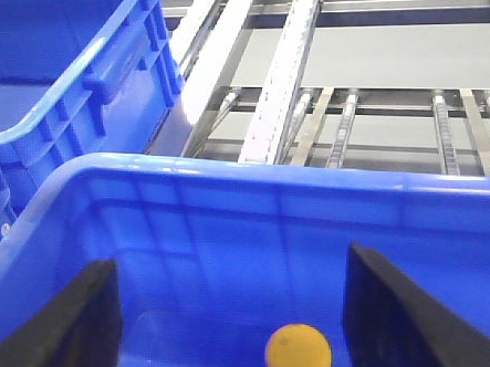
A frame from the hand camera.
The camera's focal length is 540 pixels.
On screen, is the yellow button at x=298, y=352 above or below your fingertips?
Below
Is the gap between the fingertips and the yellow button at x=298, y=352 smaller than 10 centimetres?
No
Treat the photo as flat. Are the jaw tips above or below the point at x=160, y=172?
Below
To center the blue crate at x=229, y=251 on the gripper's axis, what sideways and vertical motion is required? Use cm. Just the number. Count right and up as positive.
0.2, -12.7
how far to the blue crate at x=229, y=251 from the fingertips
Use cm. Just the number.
25.7
